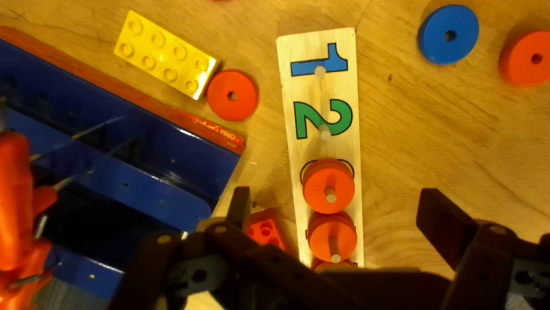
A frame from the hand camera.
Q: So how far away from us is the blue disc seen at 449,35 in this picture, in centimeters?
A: The blue disc seen at 449,35 sits about 21.6 centimeters away.
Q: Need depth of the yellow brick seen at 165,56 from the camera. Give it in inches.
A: Maybe 8.3 inches.
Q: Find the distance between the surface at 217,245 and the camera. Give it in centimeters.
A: It's roughly 10.7 centimeters from the lens.
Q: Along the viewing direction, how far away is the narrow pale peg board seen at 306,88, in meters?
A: Maybe 0.224 meters.
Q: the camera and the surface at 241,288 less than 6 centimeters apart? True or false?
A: False.
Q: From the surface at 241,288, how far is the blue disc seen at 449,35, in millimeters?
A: It's about 214 millimeters.
